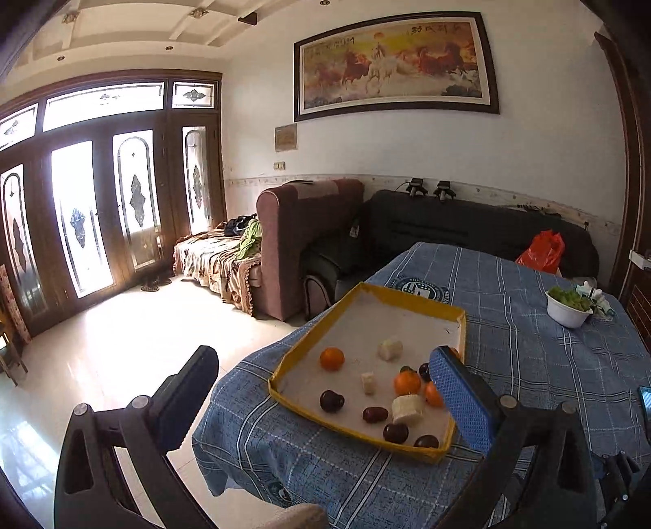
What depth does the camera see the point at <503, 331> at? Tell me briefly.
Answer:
Approximately 40 centimeters.
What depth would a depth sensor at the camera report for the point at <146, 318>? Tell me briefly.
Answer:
Around 174 centimeters.
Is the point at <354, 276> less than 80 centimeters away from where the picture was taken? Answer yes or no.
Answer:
No.
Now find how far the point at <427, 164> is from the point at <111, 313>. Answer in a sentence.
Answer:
It comes to 312 centimeters.
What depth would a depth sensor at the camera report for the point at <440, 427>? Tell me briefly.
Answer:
Around 24 centimeters.
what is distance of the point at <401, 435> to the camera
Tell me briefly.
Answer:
23 centimeters, roughly.
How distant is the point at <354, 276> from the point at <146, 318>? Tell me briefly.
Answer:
Roughly 176 centimeters in a straight line.
